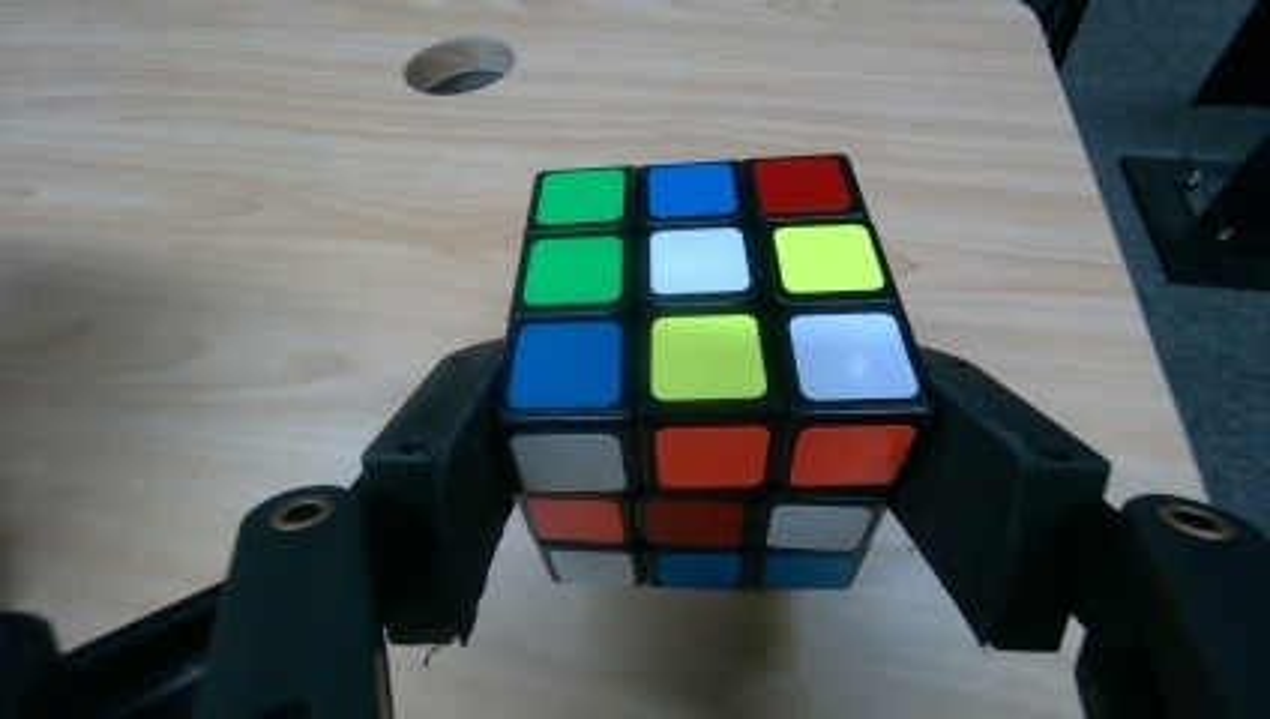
is the puzzle cube over 3 centimeters wide
(Y/N)
=> Y
